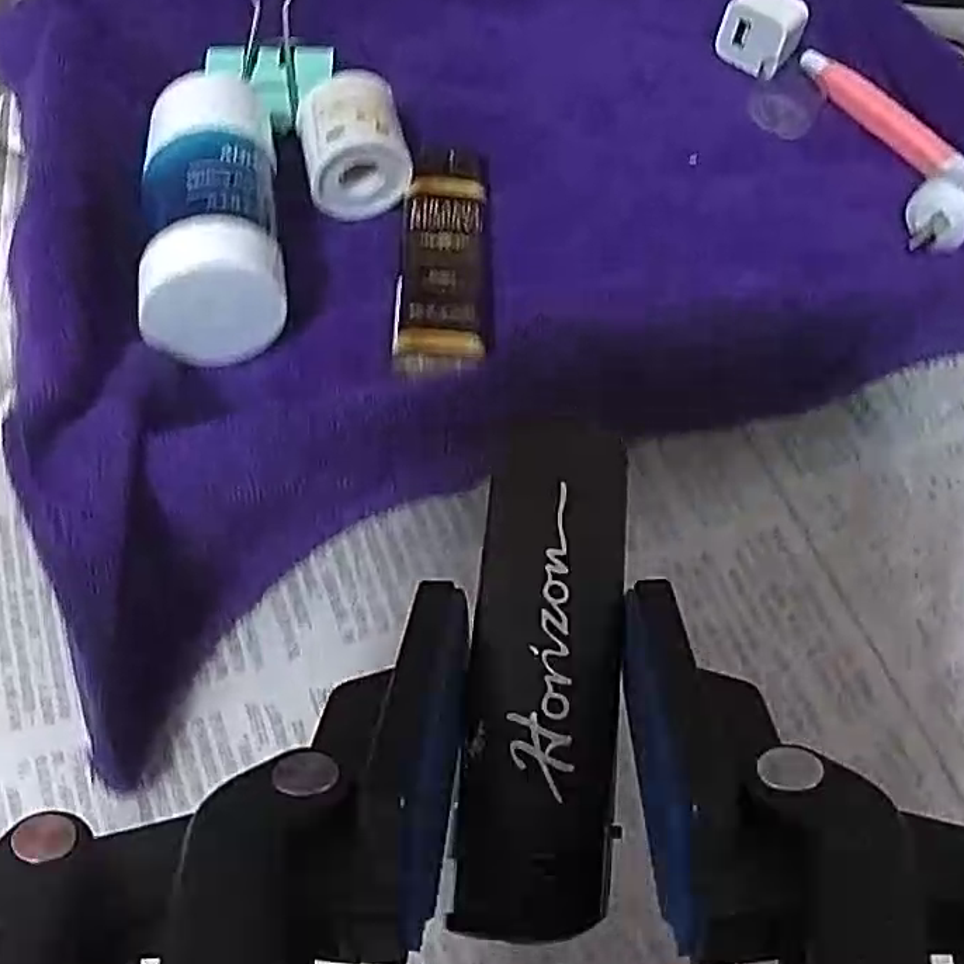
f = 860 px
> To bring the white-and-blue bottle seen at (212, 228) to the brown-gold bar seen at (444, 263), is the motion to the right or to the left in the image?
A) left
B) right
B) right
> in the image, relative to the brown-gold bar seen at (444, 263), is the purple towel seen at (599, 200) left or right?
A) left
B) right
B) right
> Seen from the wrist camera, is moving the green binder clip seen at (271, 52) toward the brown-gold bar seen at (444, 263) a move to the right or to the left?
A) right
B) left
A) right
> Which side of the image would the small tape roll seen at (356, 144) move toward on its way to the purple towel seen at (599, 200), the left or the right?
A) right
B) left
A) right
